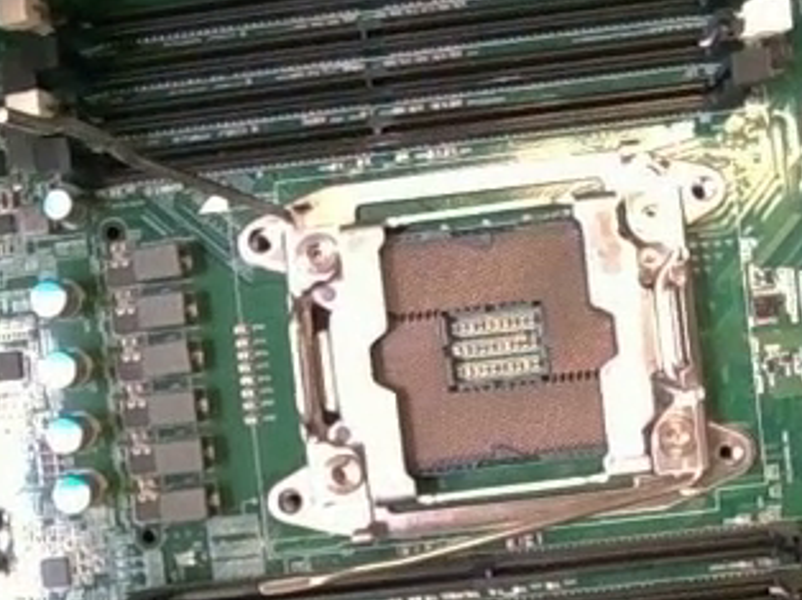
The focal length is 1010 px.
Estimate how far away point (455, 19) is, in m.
0.212
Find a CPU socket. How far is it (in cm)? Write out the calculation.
Position in the image: (496, 330)
Edges: (294, 369), (692, 323)
Size in the image = sqrt((692 - 294)^2 + (369 - 323)^2) = 401 px
Physical size ≈ 8.3 cm
Distance = focal length * physical size / size in the image = 1010 * 8.3 / 401 = 20.9 cm
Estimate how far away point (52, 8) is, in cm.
20.7
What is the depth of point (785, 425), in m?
0.212
